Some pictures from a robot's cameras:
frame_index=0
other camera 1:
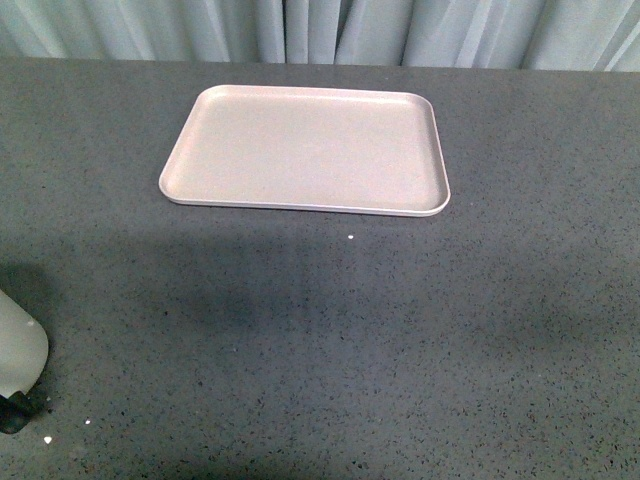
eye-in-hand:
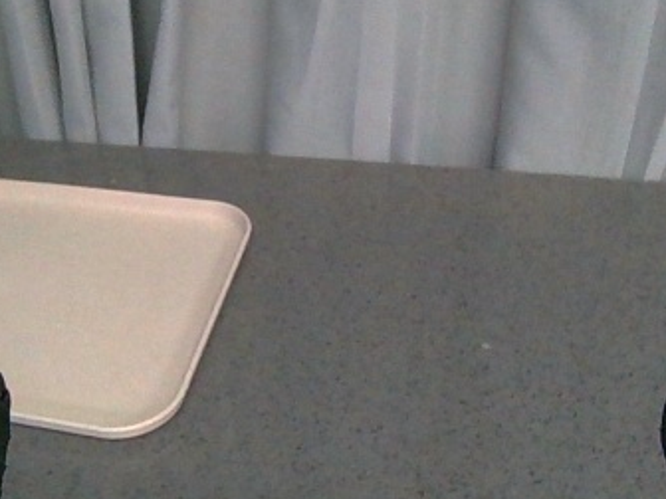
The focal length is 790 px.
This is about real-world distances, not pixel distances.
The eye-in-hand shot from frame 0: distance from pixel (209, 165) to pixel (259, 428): 30.9 cm
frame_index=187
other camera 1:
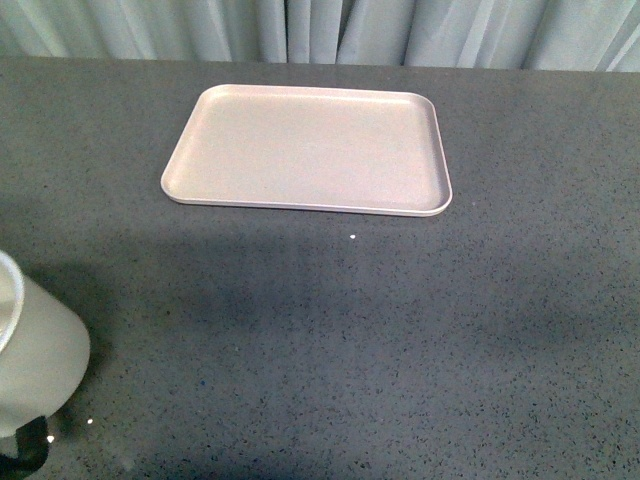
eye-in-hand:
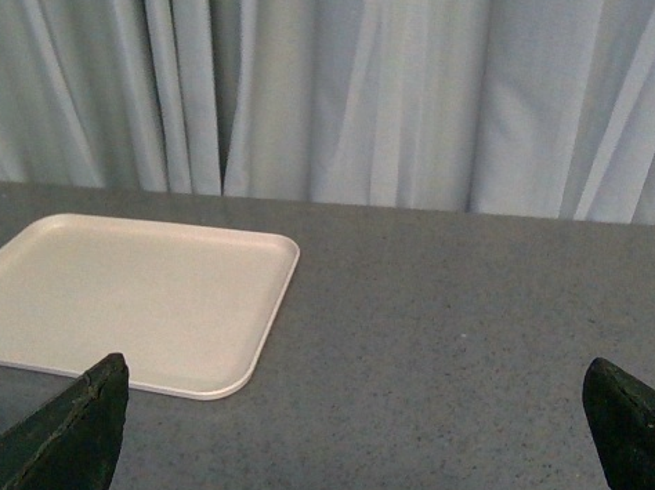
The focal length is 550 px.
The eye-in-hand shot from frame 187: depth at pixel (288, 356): 45.1 cm
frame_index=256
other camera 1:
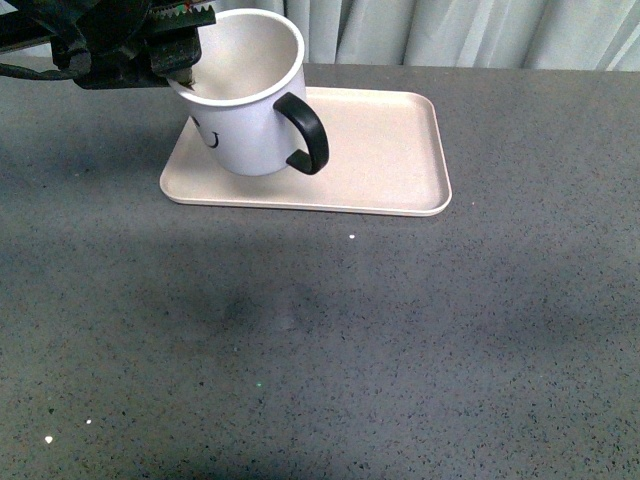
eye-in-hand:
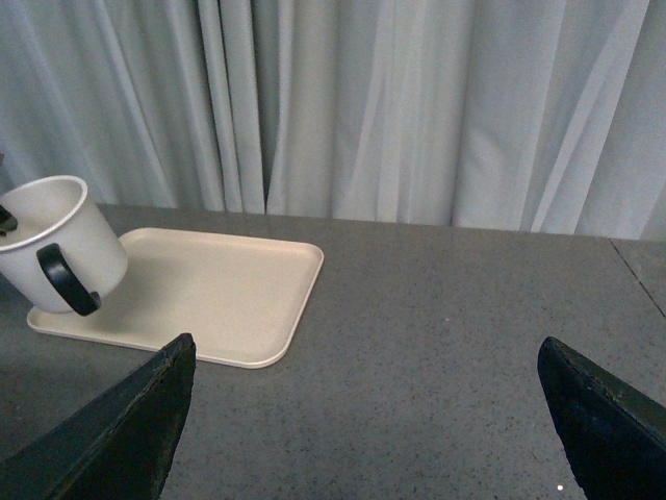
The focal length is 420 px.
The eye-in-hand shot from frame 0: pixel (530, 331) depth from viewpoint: 49.7 cm
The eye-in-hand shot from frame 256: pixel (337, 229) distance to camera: 66.2 cm
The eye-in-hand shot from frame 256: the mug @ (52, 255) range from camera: 32.3 cm
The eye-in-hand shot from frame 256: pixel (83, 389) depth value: 39.7 cm
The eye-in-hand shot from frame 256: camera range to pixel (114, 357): 43.0 cm
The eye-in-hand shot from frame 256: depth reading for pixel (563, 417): 8.9 cm
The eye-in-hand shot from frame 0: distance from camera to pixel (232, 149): 69.5 cm
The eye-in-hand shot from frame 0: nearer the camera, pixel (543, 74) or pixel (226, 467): pixel (226, 467)
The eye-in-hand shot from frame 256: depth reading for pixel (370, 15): 48.4 cm
